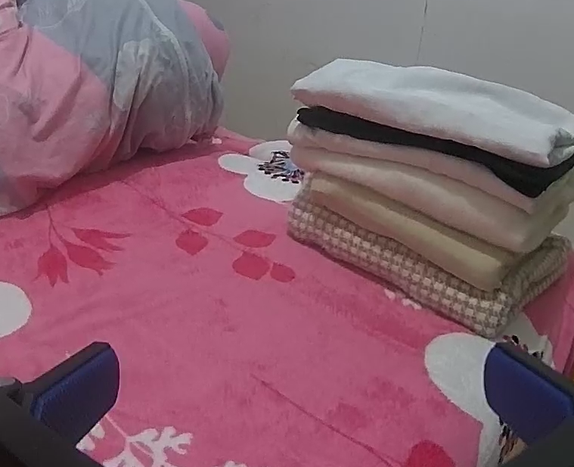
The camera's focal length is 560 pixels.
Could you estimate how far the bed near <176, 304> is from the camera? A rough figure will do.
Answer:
54 cm.
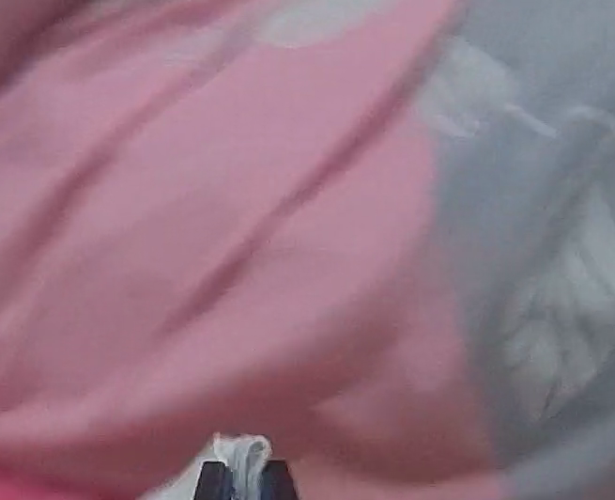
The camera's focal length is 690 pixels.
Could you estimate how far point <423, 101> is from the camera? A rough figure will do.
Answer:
23 cm.
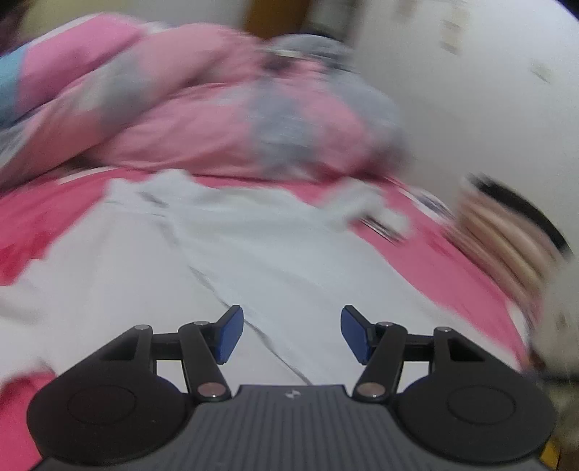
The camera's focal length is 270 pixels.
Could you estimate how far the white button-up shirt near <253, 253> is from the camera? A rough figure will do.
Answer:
34 cm.
